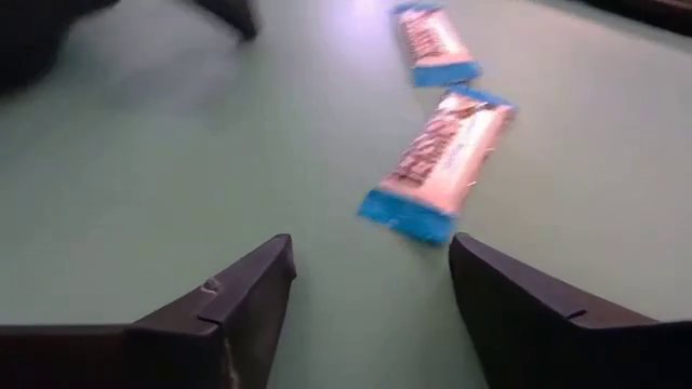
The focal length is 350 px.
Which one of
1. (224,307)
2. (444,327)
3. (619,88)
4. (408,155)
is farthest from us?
(619,88)

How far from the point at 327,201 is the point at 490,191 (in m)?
0.062

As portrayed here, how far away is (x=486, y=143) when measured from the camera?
0.504ft

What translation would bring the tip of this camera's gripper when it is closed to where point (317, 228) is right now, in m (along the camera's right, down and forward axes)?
(-0.020, -0.006, 0.016)

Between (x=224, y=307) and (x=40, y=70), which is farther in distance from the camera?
(x=40, y=70)

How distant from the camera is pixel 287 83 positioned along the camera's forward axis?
19.1cm

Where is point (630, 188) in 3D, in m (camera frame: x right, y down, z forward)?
(0.110, -0.002, 0.134)

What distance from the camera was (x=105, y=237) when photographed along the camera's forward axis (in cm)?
12.4

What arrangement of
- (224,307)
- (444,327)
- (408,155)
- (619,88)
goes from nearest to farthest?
(224,307)
(444,327)
(408,155)
(619,88)

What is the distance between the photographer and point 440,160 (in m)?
0.146

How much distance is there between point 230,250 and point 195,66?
137mm

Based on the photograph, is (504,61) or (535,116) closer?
(535,116)

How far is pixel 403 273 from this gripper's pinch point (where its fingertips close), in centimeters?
1.1

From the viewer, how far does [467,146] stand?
15.2 cm

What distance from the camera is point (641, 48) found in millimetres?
208

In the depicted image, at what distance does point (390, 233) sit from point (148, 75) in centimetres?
17.1

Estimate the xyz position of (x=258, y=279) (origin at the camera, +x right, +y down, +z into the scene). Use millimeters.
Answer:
(-18, 18, 74)

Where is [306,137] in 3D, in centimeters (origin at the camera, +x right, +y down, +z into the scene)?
(-1.7, -2.5, 16.0)

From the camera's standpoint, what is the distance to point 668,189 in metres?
0.134

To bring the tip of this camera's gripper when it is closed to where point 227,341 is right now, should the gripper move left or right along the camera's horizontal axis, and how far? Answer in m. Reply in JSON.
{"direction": "left", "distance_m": 0.030}

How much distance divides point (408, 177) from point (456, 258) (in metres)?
0.047

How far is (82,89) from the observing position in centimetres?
19.3

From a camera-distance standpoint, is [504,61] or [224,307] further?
[504,61]

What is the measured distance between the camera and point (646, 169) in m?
0.141

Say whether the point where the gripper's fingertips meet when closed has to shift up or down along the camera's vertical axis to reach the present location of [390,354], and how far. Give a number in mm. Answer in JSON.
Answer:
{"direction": "down", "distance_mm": 25}

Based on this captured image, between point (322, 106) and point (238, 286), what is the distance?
0.405 feet

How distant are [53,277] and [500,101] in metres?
0.198
